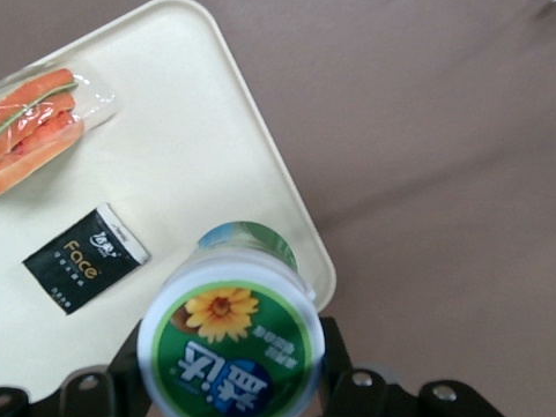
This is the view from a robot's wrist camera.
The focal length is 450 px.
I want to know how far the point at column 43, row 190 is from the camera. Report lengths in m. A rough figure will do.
0.34

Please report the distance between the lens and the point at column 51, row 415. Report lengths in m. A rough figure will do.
0.10

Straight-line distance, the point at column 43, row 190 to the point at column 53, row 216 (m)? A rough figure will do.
0.02

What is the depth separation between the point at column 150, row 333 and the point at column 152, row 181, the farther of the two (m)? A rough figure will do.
0.22

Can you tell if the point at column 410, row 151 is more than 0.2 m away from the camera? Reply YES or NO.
YES.

